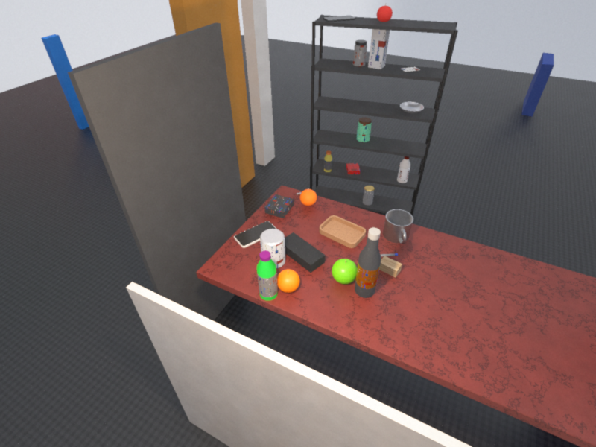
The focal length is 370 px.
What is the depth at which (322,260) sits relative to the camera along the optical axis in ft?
3.804

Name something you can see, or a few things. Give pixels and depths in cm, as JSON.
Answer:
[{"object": "mug", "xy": [397, 231], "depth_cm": 121.4}, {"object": "box", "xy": [279, 205], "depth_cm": 136.3}, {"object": "tray", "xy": [343, 231], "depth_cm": 129.2}]

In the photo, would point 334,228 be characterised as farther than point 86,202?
No

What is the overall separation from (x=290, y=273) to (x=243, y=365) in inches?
11.75

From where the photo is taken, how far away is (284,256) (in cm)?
116.6

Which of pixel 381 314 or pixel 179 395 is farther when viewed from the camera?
pixel 179 395

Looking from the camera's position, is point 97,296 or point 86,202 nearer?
point 97,296

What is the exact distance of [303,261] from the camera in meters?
1.148

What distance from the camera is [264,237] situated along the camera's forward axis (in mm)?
1112

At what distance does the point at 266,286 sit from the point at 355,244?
36.1 centimetres

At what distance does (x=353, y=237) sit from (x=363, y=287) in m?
0.259

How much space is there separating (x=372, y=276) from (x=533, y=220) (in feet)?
6.124

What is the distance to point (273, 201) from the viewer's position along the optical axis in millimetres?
1384

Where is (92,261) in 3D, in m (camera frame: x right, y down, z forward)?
(-1.178, 0.215, 2.110)

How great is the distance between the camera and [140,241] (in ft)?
3.944

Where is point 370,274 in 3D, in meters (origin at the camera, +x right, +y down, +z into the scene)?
(0.198, 0.139, 1.007)

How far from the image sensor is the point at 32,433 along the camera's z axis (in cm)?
141.1

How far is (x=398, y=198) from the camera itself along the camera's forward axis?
8.348ft
